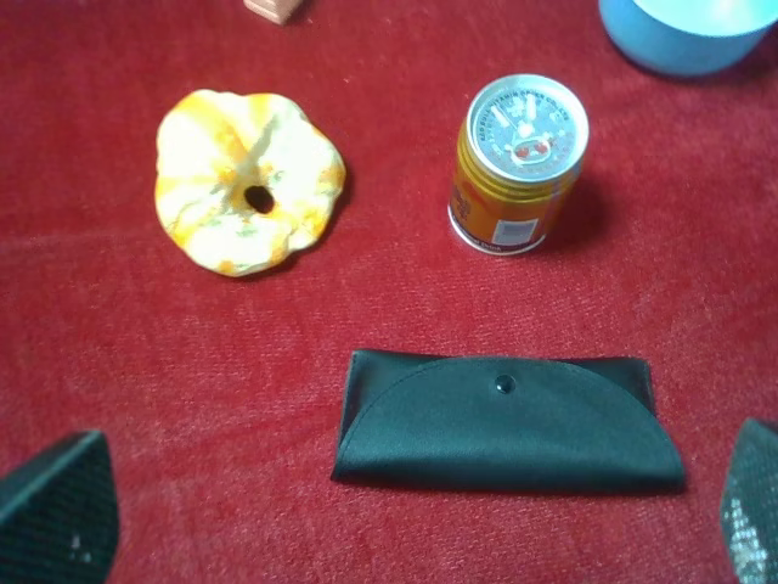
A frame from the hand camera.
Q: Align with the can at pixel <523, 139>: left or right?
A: right
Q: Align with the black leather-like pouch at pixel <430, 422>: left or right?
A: right
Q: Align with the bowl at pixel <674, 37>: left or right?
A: right
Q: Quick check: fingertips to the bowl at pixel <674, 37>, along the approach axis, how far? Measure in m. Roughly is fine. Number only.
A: 0.35
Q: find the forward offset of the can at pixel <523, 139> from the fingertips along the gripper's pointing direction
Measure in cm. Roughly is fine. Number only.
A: 26
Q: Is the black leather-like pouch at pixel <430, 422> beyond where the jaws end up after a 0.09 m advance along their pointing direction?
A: Yes
